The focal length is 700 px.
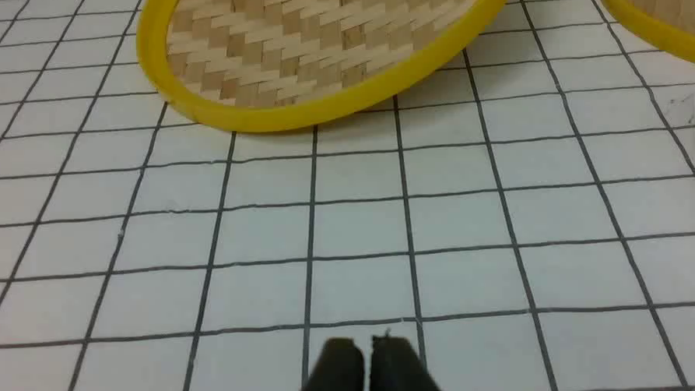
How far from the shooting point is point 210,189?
14.50 inches

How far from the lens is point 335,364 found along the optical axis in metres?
0.102

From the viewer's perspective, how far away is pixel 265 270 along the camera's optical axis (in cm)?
32.0

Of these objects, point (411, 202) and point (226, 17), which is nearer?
point (411, 202)

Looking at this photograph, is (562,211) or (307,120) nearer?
(562,211)

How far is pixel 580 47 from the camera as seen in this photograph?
44.7 cm

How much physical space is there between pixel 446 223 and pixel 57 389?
0.183 meters

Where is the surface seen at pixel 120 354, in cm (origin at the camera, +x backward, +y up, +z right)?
(-29.1, -6.6, -9.4)

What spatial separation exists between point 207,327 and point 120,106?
197 mm

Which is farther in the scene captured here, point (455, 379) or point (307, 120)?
point (307, 120)

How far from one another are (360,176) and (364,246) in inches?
2.07

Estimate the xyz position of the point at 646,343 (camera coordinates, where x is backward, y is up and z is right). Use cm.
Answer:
(-27.3, -5.8, 11.6)

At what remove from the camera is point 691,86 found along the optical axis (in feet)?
1.328

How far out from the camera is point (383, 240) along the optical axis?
329 millimetres

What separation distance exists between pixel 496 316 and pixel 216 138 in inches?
7.74

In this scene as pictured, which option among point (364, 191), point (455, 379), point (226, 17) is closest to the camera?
point (455, 379)

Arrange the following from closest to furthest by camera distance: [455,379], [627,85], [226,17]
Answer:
[455,379]
[627,85]
[226,17]

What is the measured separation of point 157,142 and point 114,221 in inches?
2.61

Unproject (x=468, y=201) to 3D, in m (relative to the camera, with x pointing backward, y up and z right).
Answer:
(-0.345, -0.003, 0.059)

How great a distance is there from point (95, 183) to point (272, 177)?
97 mm

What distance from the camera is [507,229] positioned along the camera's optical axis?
1.075 ft

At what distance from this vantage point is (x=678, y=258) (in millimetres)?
306

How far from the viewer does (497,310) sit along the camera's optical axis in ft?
0.957
